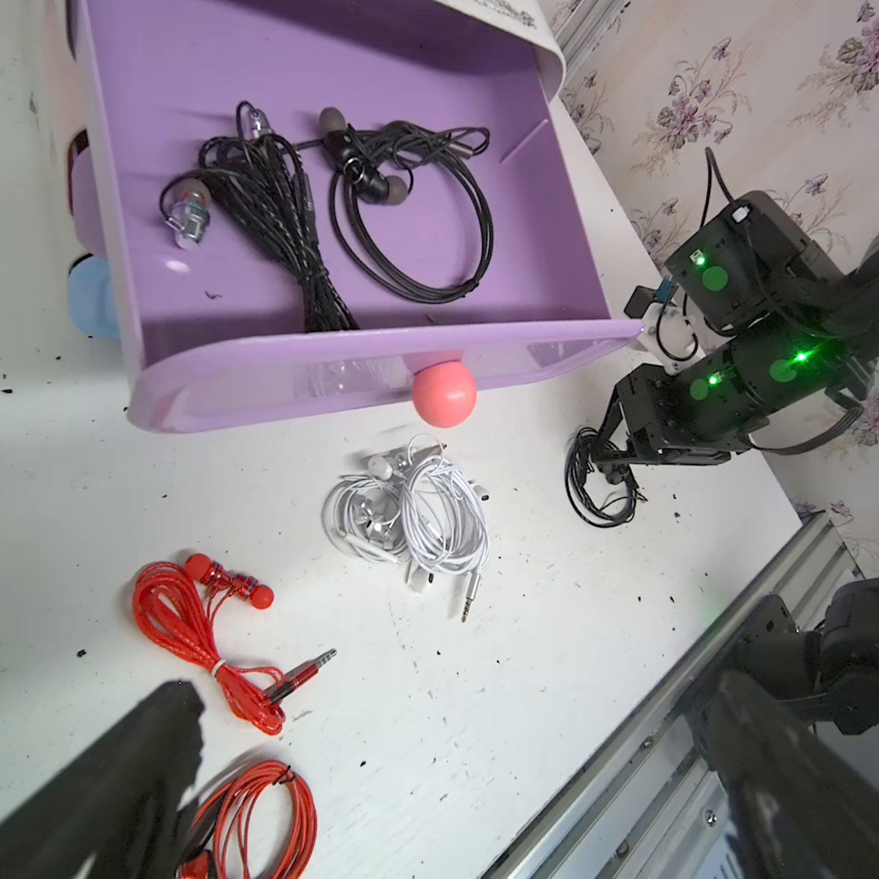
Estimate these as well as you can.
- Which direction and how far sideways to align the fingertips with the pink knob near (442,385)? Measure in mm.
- For the pink knob near (442,385): 5 millimetres to the left.
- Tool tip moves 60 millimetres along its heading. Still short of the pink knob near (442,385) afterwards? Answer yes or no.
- yes
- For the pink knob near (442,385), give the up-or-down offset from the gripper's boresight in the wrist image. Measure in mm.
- It's 9 millimetres up.
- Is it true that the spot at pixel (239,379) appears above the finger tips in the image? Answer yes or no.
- Yes.
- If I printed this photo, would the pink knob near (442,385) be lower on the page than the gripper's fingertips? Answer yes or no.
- No.
